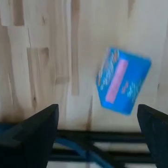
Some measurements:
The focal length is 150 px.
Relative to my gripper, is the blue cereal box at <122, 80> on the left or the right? Right.
